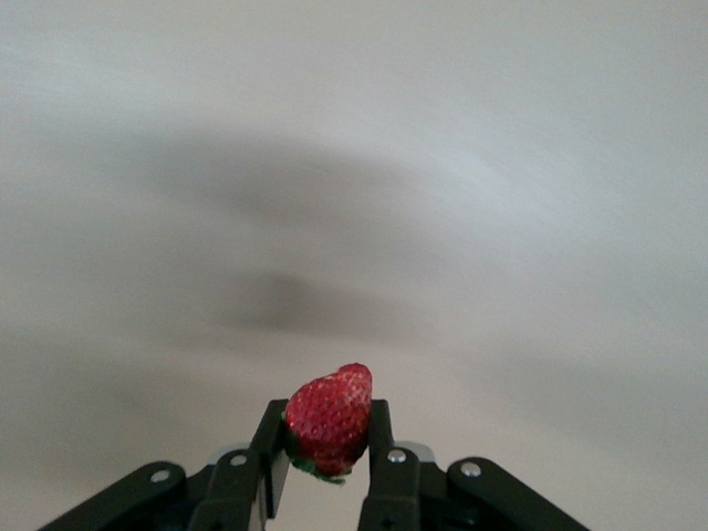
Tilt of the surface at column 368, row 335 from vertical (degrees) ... 90
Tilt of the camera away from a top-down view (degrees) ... 13
